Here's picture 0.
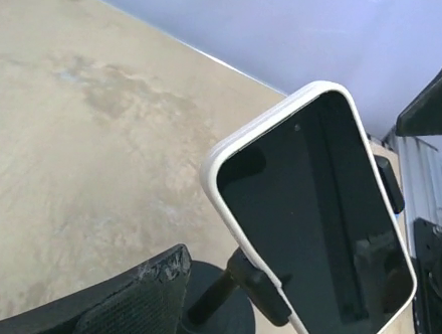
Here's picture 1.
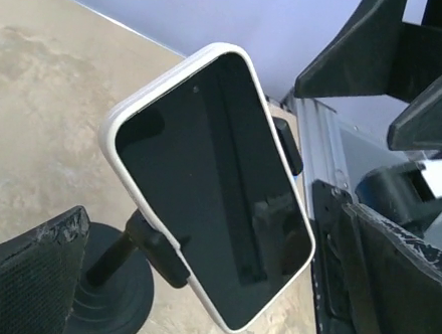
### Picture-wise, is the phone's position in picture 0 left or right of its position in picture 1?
right

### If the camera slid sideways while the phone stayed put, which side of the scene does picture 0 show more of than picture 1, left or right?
left

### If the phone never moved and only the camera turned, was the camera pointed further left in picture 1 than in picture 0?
no

